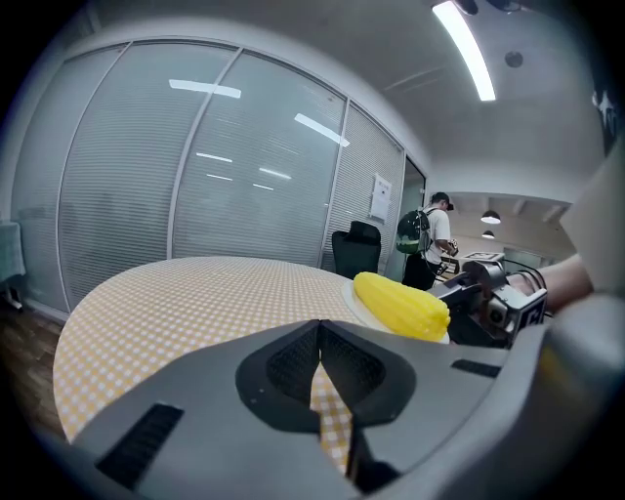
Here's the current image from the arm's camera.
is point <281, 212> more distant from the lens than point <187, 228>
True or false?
True
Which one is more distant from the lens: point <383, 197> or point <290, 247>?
Point <383, 197>
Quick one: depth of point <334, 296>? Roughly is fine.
0.52 metres
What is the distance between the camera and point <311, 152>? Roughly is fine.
1.05 metres
